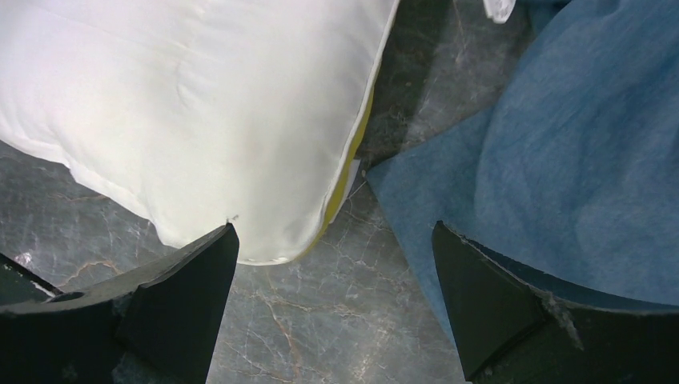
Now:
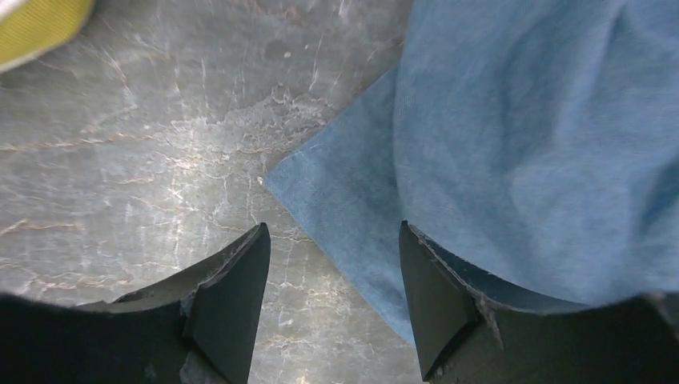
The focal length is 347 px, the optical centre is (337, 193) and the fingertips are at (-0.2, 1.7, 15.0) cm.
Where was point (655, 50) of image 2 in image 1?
out of view
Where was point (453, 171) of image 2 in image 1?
[526, 199]
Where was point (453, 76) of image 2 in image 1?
[541, 117]
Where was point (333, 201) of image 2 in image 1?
[417, 201]
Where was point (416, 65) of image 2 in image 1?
[511, 102]
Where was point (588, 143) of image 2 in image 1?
[658, 196]
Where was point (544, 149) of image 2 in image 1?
[612, 192]
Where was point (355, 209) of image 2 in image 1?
[434, 212]
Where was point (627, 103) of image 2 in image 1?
out of view
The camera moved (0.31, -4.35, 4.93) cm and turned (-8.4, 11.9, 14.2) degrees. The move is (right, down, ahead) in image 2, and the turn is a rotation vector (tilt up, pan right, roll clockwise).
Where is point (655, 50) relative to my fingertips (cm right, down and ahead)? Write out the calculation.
In image 1: out of view, so can't triangulate
Depth by eye ~ 16.8 cm
Right of the camera = (x - centre x) * depth / focal length = (655 - 337) * 16.8 / 347 = 15.4 cm
Down from the camera = (y - centre y) * depth / focal length = (50 - 193) * 16.8 / 347 = -6.9 cm
Offset = (right, down, depth) - fingertips = (15.4, -6.9, 16.8) - (-0.2, 1.7, 15.0) = (15.6, -8.6, 1.8) cm
If I closed now, would that point be between the fingertips? no
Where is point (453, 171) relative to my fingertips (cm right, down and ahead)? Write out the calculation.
In image 1: (526, 199)
Lens distortion: small
Corrected for the turn = (526, 199) rotated by (8.4, -11.9, -14.2) degrees = (434, 115)
Parallax in y = 115 - 171 = -56 px
Pixels from centre = 115 - 193 = -78 px
Depth = (focal length * move down - pixels from centre * move ahead) / parallax = (347 * (-4.35) - (-78) * 4.93) / (-56) = (-1509.45 - (-384.54)) / (-56) = -1124.91 / (-56) = 20.1 cm
Right of the camera = (x - centre x) * depth / focal length = (453 - 337) * 20.1 / 347 = 6.7 cm
Down from the camera = (y - centre y) * depth / focal length = (171 - 193) * 20.1 / 347 = -1.3 cm
Offset = (right, down, depth) - fingertips = (6.7, -1.3, 20.1) - (-0.2, 1.7, 15.0) = (6.9, -3.0, 5.1) cm
If I closed now, would that point be between the fingertips? no
